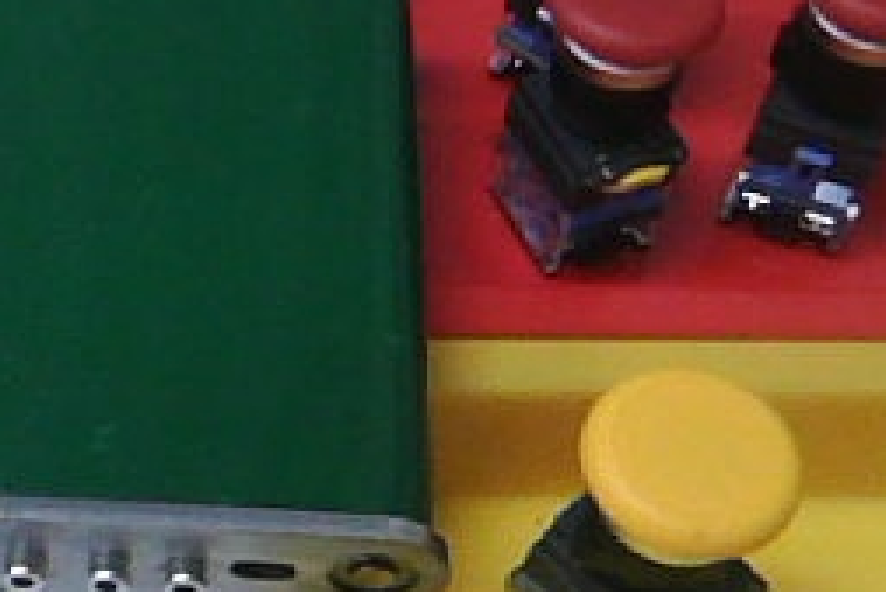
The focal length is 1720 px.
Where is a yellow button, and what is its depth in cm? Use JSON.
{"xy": [691, 467], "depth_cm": 29.5}
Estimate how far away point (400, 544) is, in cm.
29.6
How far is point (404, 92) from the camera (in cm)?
35.6
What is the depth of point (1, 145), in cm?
34.2
